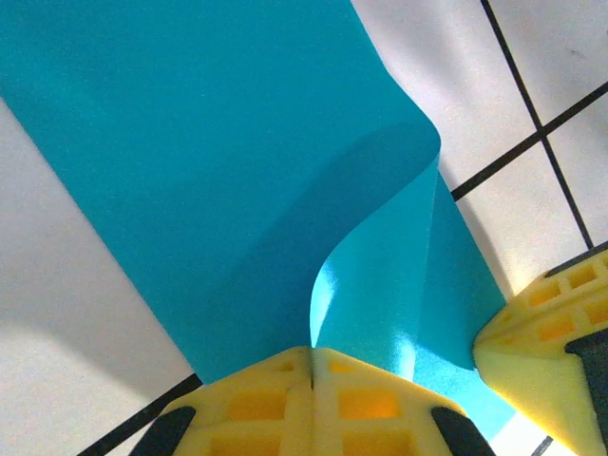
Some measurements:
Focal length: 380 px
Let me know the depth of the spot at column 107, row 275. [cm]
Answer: 9.0 centimeters
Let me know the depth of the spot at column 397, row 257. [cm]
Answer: 11.8 centimeters
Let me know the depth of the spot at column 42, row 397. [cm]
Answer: 8.4 centimeters
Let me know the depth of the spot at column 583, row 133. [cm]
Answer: 15.7 centimeters
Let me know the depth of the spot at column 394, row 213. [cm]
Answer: 11.9 centimeters
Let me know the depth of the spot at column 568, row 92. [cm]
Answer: 15.4 centimeters
